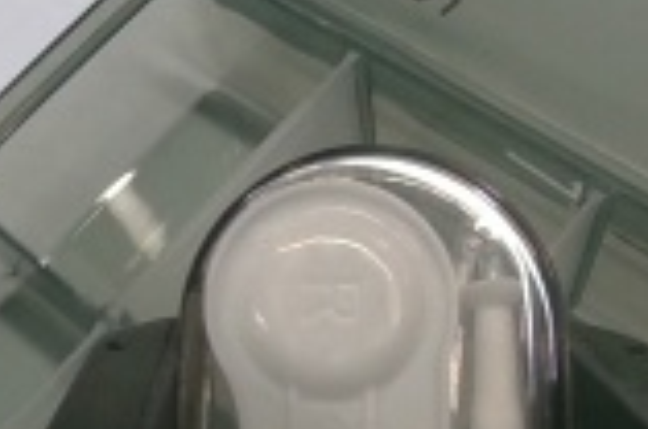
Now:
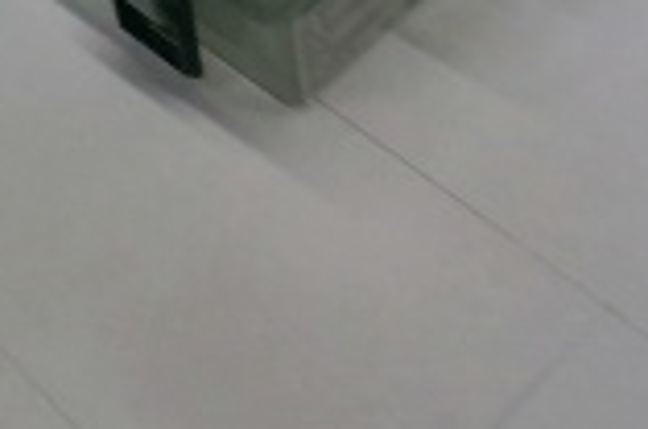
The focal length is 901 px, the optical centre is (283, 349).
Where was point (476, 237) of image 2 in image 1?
out of view
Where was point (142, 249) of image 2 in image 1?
out of view
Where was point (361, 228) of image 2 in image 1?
out of view
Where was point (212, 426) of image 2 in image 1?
out of view
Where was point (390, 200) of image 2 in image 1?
out of view
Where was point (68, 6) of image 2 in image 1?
out of view
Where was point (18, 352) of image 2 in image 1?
out of view
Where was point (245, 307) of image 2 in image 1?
out of view
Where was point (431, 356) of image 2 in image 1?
out of view
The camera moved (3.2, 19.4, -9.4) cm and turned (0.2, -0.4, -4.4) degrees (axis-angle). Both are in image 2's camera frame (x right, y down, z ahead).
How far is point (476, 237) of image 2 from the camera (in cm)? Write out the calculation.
Same point in image 1: out of view, so can't triangulate
Depth by eye ≈ 19.2 cm
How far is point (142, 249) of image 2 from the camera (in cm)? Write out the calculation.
Same point in image 1: out of view, so can't triangulate
Depth by eye ≈ 20.2 cm
